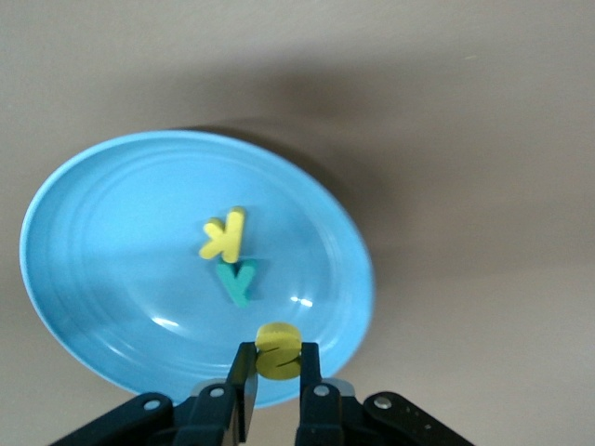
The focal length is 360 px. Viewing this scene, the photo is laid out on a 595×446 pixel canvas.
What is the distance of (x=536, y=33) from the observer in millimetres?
165

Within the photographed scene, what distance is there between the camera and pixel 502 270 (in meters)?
0.227

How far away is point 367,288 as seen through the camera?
0.660 feet

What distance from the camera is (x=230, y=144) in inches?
6.41

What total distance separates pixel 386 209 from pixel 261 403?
6.22 inches

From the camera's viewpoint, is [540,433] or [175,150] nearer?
[175,150]

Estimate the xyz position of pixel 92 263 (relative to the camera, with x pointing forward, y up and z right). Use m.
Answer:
(0.215, -0.022, -0.125)

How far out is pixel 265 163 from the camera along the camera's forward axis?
175mm

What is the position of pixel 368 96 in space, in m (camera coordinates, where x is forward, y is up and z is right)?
(0.178, 0.065, 0.034)

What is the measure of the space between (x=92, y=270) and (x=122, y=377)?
3.12 inches

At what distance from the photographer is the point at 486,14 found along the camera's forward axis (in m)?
0.161

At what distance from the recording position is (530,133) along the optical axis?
186 mm

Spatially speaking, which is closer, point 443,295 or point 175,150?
point 175,150

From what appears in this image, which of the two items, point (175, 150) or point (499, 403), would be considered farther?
point (499, 403)

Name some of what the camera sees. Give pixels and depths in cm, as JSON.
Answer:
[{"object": "blue plate", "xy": [84, 279], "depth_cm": 21.7}]

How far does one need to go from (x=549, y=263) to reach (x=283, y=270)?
16.8 cm

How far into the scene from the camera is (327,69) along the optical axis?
172 millimetres

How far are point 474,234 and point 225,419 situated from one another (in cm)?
17.7
